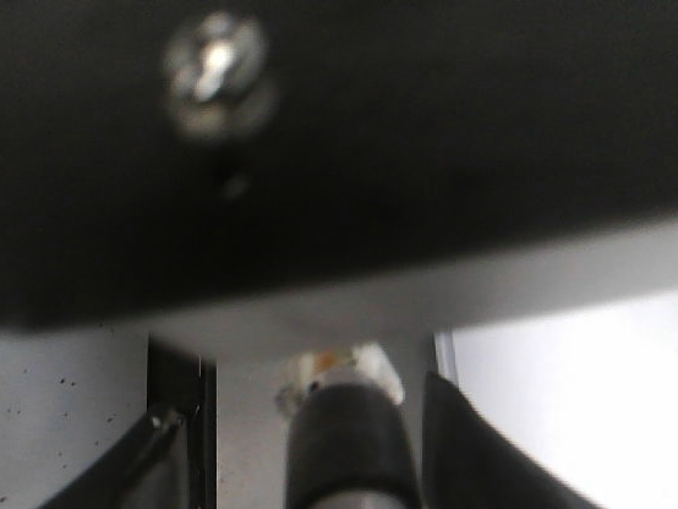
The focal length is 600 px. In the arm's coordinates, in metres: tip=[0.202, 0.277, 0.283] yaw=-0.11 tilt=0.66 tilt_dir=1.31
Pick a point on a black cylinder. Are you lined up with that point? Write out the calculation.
Black cylinder: at (350, 477)
Spot straight below the gripper: (311, 445)
Error right in the picture ≈ 0.004 m
Error up in the picture ≈ -0.006 m
Picture right, in the arm's axes = (cos(yaw), sin(yaw)) = (cos(-0.11), sin(-0.11)) = (0.994, -0.110)
Picture up, in the arm's axes = (-sin(yaw), cos(yaw)) = (0.110, 0.994)
Move = error right * picture right + error up * picture up = 0.004 * (0.994, -0.110) + (-0.006) * (0.110, 0.994) = (0.003, -0.006) m
Goal = tip + move = (0.202, 0.277) + (0.003, -0.006) = (0.205, 0.271) m
Distance to move = sqrt(0.003^2 + (-0.006)^2) = 0.007 m
Lined up (within 0.02 m)? 0.007 < 0.02, so yes
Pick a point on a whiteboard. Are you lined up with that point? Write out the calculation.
Whiteboard: at (569, 403)
Spot straight below the gripper: (311, 445)
Error right in the picture ≈ 0.197 m
Error up in the picture ≈ 0.032 m
Picture right, in the arm's axes = (cos(yaw), sin(yaw)) = (cos(-0.11), sin(-0.11)) = (0.994, -0.110)
Picture up, in the arm's axes = (-sin(yaw), cos(yaw)) = (0.110, 0.994)
Move = error right * picture right + error up * picture up = 0.197 * (0.994, -0.110) + 0.032 * (0.110, 0.994) = (0.199, 0.010) m
Goal = tip + move = (0.202, 0.277) + (0.199, 0.010) = (0.401, 0.287) m
Distance to move = sqrt(0.199^2 + 0.010^2) = 0.199 m
Lined up (within 0.02 m)? 0.199 >= 0.02, so no
